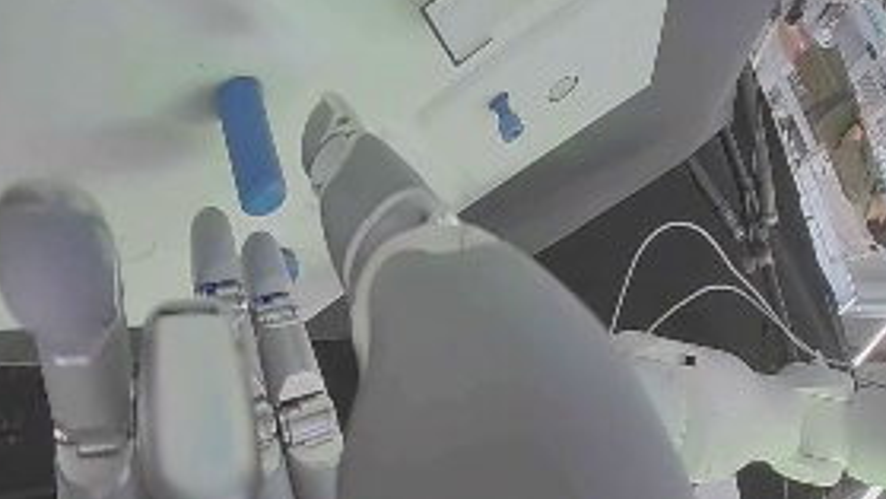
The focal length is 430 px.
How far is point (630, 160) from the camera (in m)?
0.472
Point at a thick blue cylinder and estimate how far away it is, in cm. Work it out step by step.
Location: (249, 144)
Opposite edges: (235, 77), (266, 210)
Size in pixels = √((266 - 235)² + (210 - 77)²) = 137 px
Physical size ≈ 4.4 cm
Depth = focal length × physical size / size in pixels = 430 × 4.4 / 137 = 13.8 cm
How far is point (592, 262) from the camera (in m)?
0.722
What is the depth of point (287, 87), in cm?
16.3
